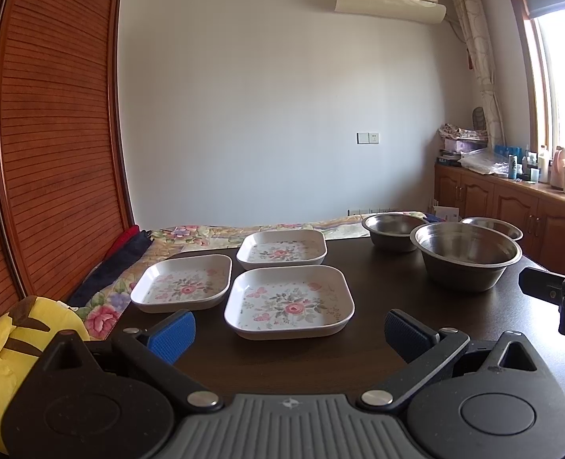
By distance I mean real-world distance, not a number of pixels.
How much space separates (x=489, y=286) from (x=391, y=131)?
1990 mm

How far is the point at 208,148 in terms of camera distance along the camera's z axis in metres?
2.066

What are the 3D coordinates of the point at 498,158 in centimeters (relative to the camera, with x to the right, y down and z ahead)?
(140.3, -48.5, 151.0)

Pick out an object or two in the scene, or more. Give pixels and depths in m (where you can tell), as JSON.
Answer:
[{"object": "floral cover", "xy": [209, 235]}, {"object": "dark table", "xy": [368, 358], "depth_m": 0.255}, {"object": "yellow plush toy", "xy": [7, 350]}, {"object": "slatted wooden wardrobe", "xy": [50, 127], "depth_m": 0.691}]

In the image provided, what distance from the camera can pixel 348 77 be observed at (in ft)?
6.328

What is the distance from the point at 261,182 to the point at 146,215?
37.81 inches

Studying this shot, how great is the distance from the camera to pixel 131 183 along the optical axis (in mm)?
2110

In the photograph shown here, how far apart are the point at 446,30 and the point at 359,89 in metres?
1.036

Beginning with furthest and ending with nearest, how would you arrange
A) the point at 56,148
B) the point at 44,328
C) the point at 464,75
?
the point at 464,75
the point at 56,148
the point at 44,328

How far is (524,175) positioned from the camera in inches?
51.06

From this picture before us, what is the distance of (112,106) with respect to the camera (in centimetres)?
106.8

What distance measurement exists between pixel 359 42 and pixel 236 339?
2.256 m

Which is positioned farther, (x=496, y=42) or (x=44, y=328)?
(x=496, y=42)

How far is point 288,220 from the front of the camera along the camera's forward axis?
224.5 cm

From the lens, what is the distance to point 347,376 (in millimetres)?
236

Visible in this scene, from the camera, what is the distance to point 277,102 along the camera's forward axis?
198.1cm

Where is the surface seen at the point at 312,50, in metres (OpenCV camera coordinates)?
(0.208, -1.303, 1.866)

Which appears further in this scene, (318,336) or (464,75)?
(464,75)
